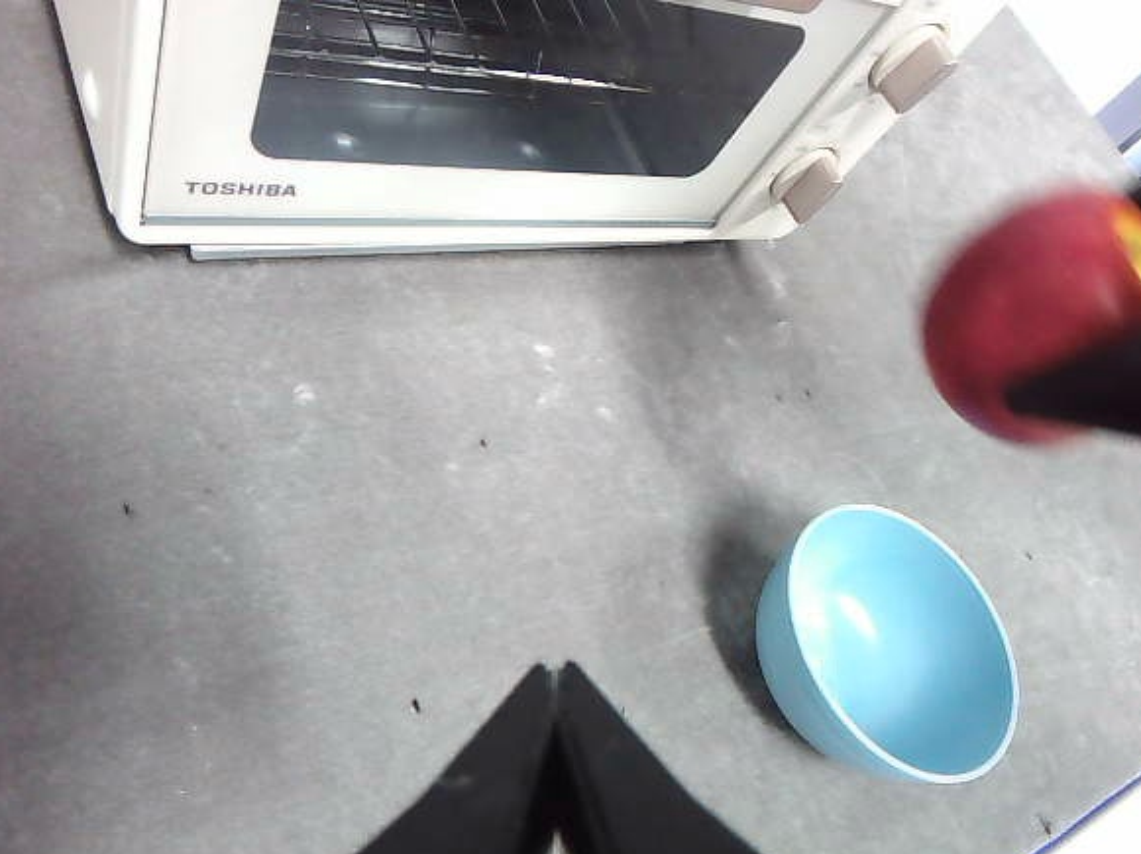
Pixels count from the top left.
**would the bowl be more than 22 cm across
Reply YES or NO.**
NO.

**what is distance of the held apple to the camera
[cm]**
Roughly 22.7 cm.

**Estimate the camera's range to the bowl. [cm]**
Depth: 43.1 cm.

